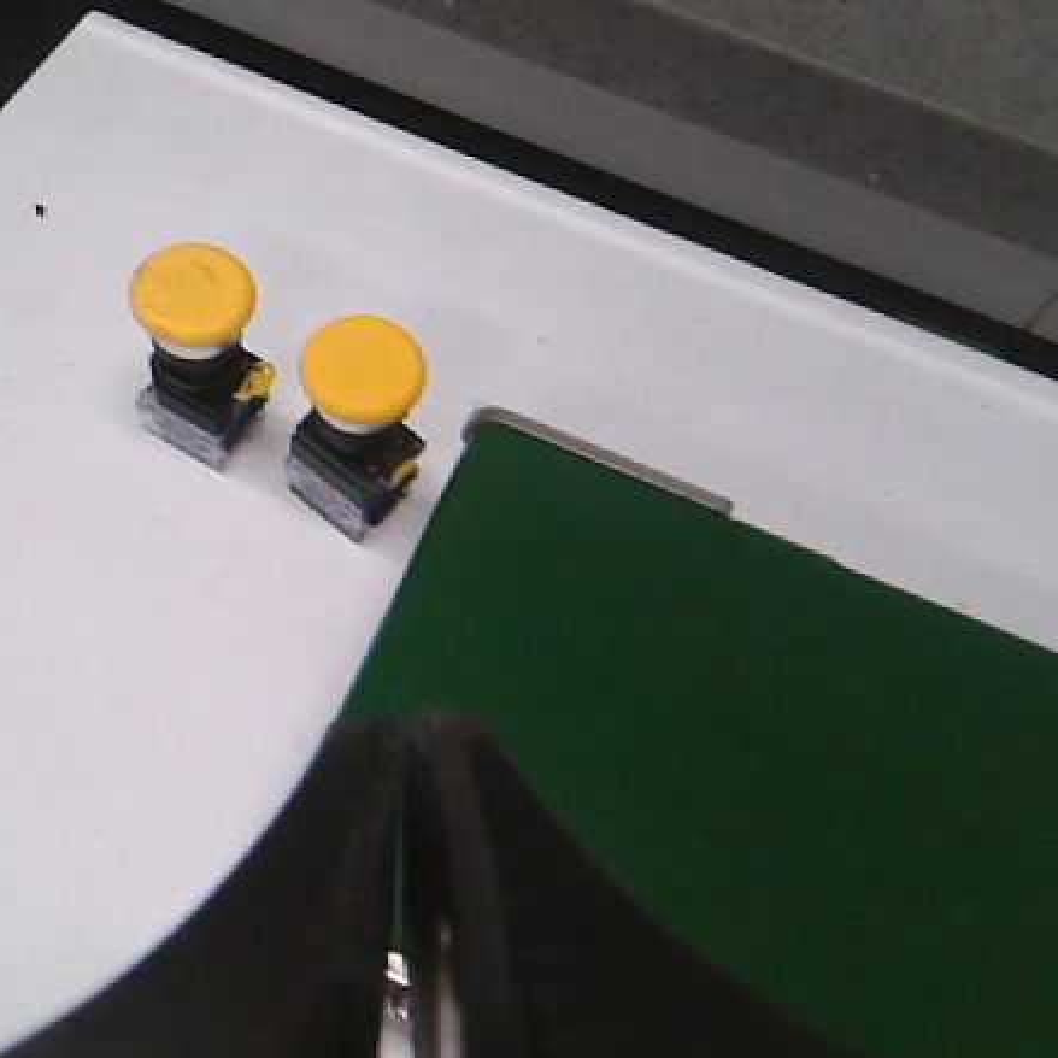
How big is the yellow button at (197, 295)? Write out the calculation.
Actual span ≈ 3.7 cm
Endpoints: (131, 295), (256, 295)
Span in the image = 256 − 131 = 125 px
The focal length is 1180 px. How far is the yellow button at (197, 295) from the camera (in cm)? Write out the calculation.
Depth = focal length × actual span ÷ span in the image = 1180 × 3.7 ÷ 125 = 34.9 cm
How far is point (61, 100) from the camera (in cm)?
49.3
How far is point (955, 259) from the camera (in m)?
0.46
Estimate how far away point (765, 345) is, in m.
0.46
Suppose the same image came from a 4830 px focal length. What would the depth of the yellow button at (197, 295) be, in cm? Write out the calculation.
Depth = focal length × actual span ÷ span in the image = 4830 × 3.7 ÷ 125 = 143.0 cm
